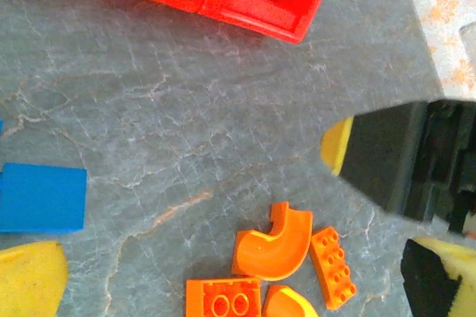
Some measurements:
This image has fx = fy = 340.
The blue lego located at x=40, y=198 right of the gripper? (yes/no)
no
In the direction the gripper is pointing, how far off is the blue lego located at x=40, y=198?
6.5 centimeters
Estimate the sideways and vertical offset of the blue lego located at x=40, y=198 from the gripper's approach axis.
9.3 centimeters left; 3.1 centimeters down
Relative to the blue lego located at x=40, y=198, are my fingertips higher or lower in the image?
lower
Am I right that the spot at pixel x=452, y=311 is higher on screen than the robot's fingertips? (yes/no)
no
